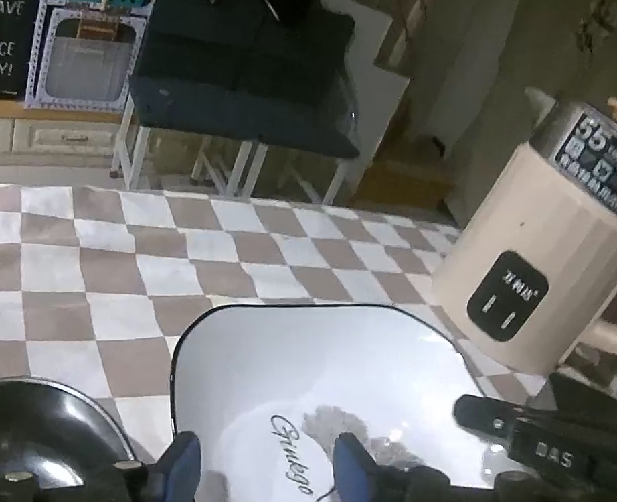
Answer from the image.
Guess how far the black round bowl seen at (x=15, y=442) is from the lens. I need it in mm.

approximately 156 mm

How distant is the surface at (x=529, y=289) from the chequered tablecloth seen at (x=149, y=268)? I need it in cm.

approximately 27.6 cm

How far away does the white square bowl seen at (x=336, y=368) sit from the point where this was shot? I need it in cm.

approximately 27.4 cm

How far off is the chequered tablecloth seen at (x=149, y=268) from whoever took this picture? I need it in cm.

approximately 31.2 cm

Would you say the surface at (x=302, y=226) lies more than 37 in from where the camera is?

no

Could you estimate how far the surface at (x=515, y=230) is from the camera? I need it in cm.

approximately 36.1 cm

